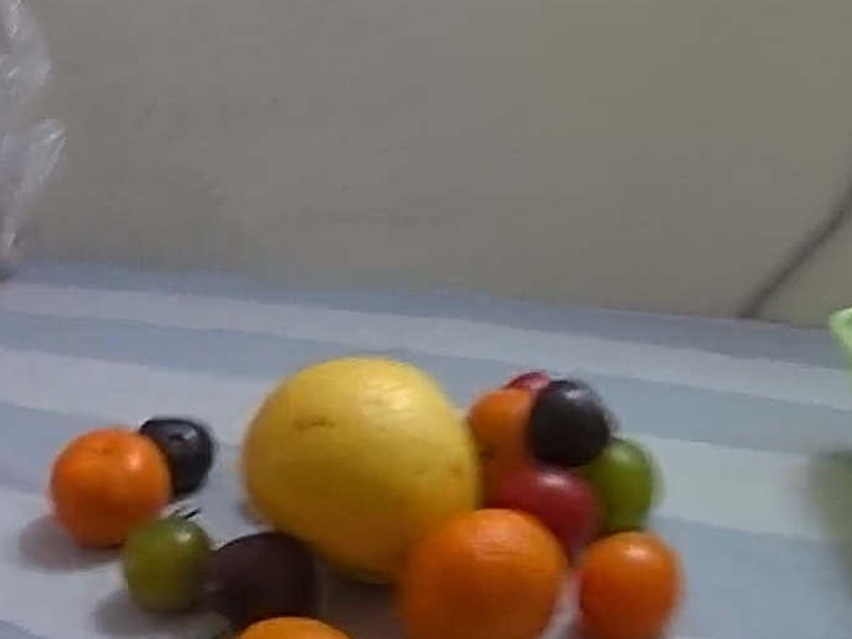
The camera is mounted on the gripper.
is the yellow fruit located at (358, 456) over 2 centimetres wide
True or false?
True.

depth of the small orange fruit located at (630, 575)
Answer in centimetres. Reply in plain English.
Approximately 22.0 centimetres.

